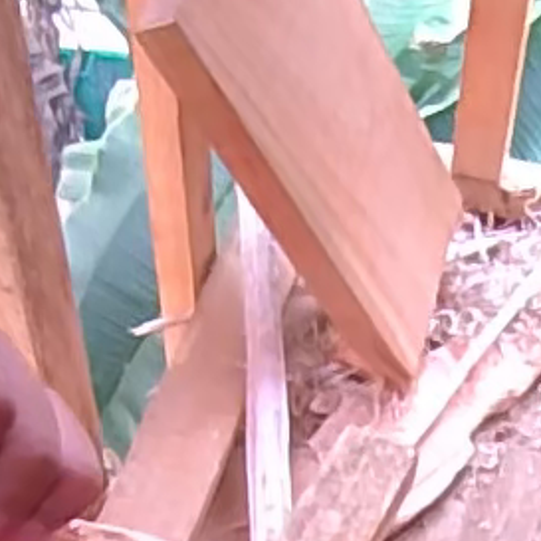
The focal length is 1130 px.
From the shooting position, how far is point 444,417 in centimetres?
81.0

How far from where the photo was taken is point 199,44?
2.116 feet

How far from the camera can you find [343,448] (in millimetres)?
715

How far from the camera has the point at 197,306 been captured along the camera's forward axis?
847mm

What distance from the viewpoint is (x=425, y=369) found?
2.749ft

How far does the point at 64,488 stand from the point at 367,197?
60.5 cm

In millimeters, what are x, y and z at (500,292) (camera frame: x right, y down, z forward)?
(186, 17, 900)

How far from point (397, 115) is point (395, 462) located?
0.917 ft

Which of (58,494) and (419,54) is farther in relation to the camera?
(419,54)

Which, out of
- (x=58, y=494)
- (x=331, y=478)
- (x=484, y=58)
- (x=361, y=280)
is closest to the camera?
(x=58, y=494)

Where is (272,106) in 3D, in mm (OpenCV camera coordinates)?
(2, -100, 701)

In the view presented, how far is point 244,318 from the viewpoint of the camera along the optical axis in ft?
2.621

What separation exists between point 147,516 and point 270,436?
3.81 inches

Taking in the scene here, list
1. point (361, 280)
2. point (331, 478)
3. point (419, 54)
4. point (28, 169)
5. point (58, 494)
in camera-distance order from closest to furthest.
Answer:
point (58, 494)
point (28, 169)
point (331, 478)
point (361, 280)
point (419, 54)

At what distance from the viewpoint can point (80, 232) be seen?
6.702 ft

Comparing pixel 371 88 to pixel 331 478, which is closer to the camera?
pixel 331 478

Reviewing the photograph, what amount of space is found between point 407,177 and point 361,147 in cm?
7.0

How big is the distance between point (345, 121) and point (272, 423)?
21.6 cm

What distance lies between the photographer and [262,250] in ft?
2.686

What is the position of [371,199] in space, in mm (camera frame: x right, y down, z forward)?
(72, -51, 807)

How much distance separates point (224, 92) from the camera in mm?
658

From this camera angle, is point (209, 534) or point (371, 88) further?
point (371, 88)

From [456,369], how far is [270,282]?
15.8 cm
